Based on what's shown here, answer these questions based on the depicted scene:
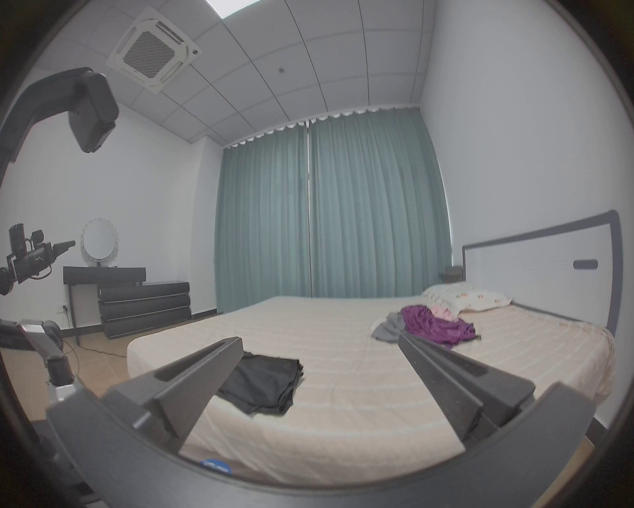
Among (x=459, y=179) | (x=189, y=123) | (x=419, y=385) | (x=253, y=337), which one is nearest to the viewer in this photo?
(x=419, y=385)

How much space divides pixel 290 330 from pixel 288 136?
8.686 ft

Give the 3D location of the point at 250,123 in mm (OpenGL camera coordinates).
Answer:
(-1037, 2035, -2176)

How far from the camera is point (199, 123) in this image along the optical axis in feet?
6.231

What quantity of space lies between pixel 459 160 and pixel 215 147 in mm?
3554

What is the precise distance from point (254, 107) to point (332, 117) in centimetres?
113.8

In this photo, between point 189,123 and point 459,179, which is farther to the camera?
point 189,123

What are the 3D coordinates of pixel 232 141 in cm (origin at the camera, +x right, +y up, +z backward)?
(-148.5, 201.0, -252.0)

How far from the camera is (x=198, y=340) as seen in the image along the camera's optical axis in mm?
633

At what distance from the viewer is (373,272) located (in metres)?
1.891

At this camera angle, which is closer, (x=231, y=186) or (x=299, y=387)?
(x=299, y=387)

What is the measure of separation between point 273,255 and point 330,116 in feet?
7.237

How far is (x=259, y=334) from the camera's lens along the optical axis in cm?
78.5

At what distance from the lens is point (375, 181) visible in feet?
6.299

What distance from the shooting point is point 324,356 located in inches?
22.76

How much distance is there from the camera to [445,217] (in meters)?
1.682

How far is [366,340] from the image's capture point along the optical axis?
0.684 metres

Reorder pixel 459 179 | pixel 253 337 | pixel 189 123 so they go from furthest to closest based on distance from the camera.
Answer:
pixel 189 123 > pixel 459 179 > pixel 253 337

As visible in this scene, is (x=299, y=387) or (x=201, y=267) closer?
(x=299, y=387)

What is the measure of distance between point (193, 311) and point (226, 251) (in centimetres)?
101.4

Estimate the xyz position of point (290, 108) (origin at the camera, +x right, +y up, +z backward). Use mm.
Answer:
(-369, 2066, -1968)

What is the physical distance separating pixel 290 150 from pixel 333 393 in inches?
106.61

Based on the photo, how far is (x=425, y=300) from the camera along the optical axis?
1.263 metres
